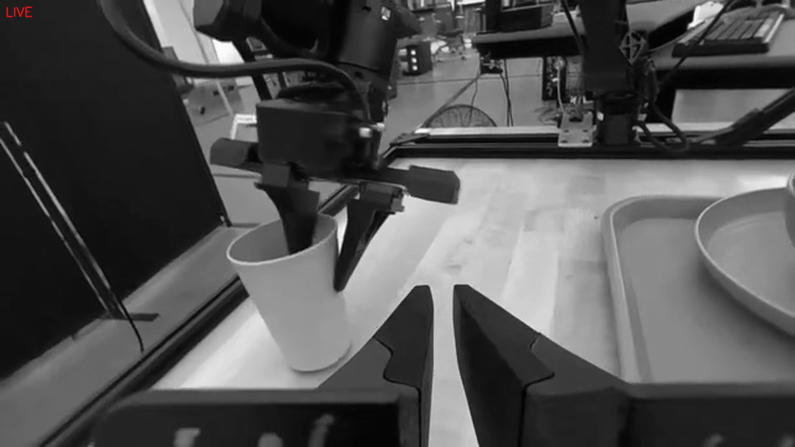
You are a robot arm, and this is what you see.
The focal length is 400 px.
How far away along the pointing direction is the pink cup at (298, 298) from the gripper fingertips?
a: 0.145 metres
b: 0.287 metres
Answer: a
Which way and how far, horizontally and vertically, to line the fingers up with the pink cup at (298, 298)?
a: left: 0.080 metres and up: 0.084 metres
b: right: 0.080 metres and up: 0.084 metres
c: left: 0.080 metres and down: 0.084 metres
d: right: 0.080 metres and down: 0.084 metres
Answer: c
